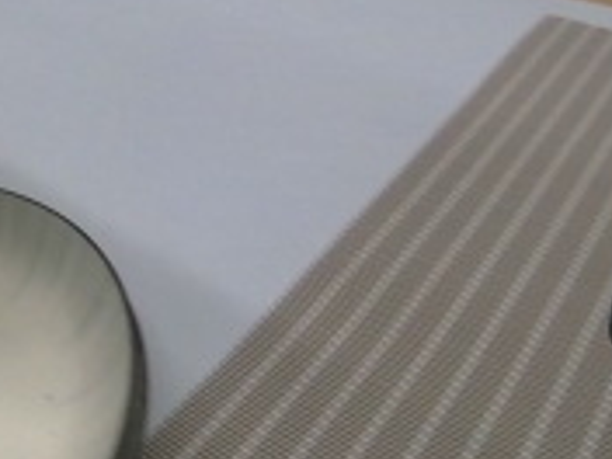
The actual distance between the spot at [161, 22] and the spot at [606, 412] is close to 0.30 m.
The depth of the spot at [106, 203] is 0.30 m.
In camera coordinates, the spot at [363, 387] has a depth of 0.24 m.
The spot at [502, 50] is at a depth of 0.40 m.
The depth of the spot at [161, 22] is 0.41 m.
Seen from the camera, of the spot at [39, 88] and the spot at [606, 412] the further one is the spot at [39, 88].
